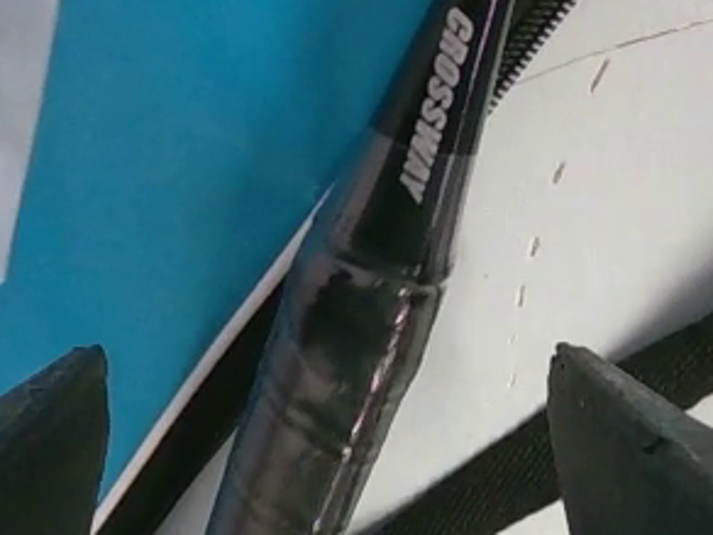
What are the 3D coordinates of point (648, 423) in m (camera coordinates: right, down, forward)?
(0.033, 0.018, 0.109)

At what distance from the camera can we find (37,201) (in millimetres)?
180

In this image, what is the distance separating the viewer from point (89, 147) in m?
0.173

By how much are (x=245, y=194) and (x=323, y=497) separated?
0.184ft

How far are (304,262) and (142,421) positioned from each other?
68 millimetres

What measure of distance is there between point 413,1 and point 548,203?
48 mm

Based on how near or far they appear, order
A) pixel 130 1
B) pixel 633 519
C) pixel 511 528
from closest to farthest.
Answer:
pixel 633 519, pixel 130 1, pixel 511 528

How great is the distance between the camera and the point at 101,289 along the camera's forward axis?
18.8 centimetres

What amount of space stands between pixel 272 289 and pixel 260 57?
45 mm

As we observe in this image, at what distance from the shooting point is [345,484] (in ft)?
0.555

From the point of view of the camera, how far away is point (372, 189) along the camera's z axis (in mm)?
145

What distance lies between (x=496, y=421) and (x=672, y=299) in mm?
45

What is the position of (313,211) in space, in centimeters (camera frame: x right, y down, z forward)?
(-0.8, -1.0, 17.3)

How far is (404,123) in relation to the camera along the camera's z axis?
14.0 cm

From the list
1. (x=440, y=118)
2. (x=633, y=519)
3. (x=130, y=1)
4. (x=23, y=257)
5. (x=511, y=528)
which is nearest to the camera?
(x=633, y=519)

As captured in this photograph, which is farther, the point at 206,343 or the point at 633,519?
the point at 206,343

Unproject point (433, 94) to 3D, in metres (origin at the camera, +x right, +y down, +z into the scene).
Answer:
(0.011, -0.025, 0.138)

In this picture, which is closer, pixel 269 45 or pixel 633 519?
pixel 633 519

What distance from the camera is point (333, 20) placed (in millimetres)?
157

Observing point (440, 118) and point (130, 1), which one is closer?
point (440, 118)

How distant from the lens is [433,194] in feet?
0.469

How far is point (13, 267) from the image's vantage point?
7.40 inches
